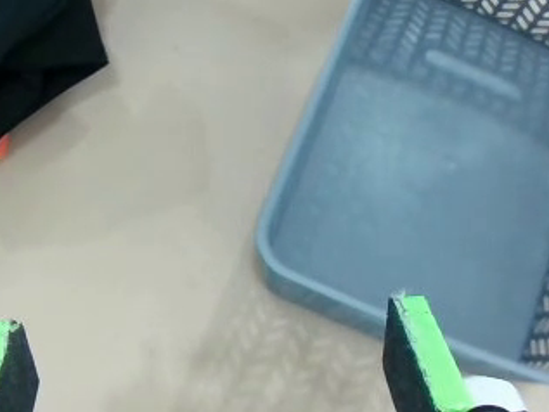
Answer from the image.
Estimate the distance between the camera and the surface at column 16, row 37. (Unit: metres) 0.356 metres
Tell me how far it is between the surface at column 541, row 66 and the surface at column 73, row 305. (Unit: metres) 0.418 metres
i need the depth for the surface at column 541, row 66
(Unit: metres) 0.496 metres
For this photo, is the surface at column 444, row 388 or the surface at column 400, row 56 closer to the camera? the surface at column 444, row 388
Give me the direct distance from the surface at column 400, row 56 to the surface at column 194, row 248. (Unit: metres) 0.221 metres
